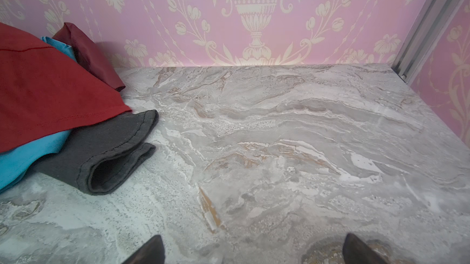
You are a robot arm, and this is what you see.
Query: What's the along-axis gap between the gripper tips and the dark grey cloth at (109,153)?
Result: roughly 11.8 cm
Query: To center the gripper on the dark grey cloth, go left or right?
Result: left
